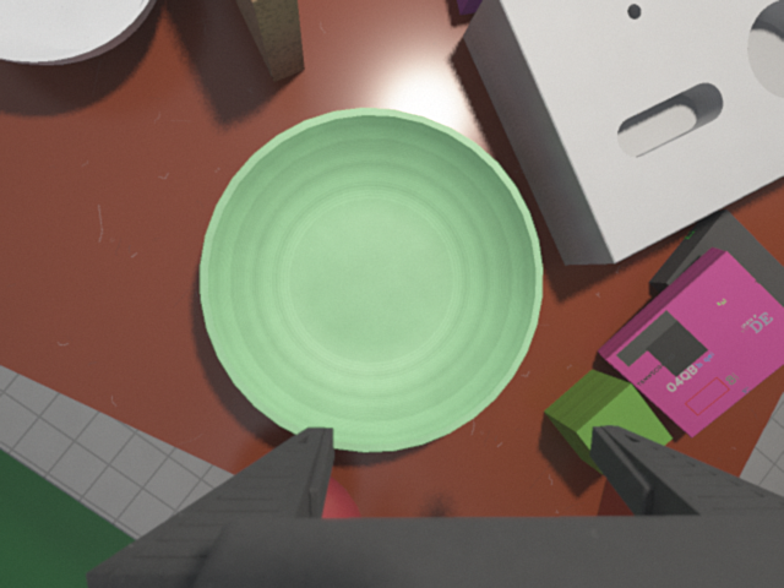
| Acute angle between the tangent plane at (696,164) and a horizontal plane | 0 degrees |
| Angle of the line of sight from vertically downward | 8 degrees |
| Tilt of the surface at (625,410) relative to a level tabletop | 0 degrees |
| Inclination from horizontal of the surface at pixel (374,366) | 22 degrees |
